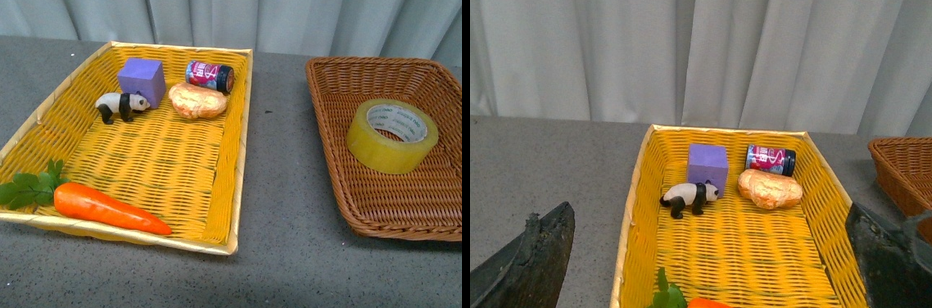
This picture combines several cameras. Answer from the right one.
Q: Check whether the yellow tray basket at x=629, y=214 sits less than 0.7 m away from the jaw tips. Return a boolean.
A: True
